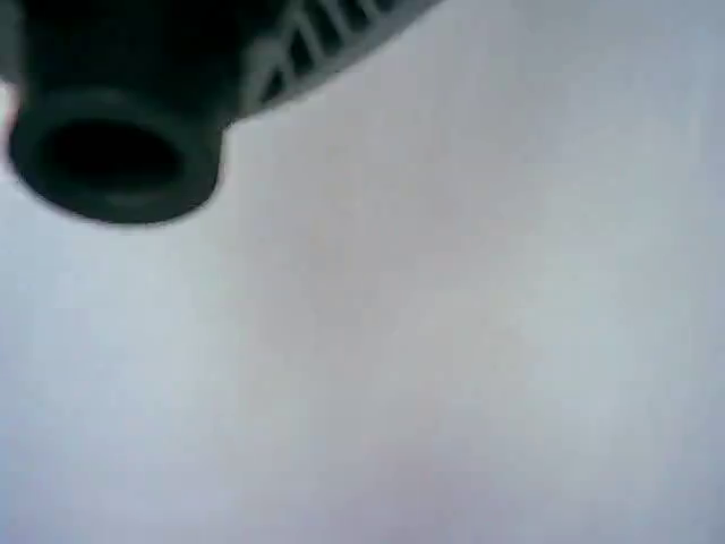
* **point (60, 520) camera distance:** 22.0 cm
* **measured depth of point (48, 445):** 22.9 cm
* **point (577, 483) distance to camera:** 21.7 cm
